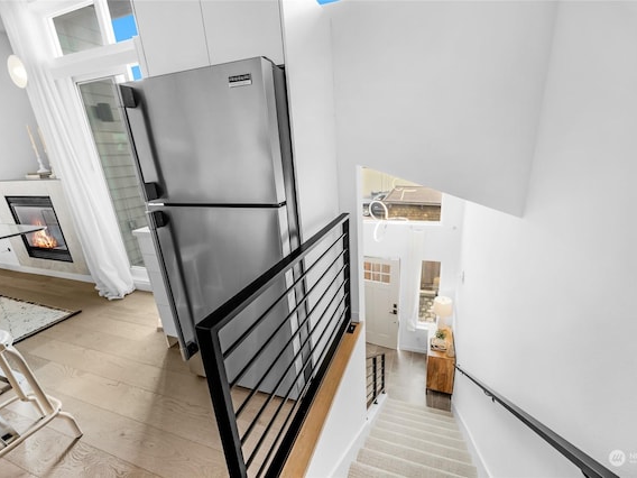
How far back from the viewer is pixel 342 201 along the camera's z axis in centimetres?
223

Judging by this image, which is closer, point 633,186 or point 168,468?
point 633,186

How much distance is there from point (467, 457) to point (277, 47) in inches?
143

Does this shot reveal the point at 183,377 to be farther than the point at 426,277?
No

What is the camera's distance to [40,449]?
1.74 metres

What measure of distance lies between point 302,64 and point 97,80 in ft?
9.16

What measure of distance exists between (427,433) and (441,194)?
10.8ft

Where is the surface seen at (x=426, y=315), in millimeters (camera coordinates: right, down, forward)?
(2136, 1499, 5553)

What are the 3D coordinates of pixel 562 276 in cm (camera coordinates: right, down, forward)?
(114, 17, 128)

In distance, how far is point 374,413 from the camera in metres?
3.34

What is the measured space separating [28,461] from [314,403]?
5.23 feet

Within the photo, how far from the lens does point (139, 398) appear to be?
2042 mm

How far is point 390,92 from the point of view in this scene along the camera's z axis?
1.90 metres

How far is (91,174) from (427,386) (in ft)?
17.6

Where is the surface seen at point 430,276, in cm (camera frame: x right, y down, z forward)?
(211, 70, 532)

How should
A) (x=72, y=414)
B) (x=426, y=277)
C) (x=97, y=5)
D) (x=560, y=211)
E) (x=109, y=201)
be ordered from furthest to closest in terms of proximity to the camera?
(x=426, y=277) → (x=109, y=201) → (x=97, y=5) → (x=72, y=414) → (x=560, y=211)

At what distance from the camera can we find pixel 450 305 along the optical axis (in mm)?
4536

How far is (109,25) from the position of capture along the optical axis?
284 cm

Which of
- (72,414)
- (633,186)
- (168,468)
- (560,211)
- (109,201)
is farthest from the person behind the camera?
(109,201)

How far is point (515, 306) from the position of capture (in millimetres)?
1843

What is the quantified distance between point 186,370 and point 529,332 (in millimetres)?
2351

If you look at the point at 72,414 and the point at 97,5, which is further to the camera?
the point at 97,5

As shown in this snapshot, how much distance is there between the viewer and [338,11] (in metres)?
1.88
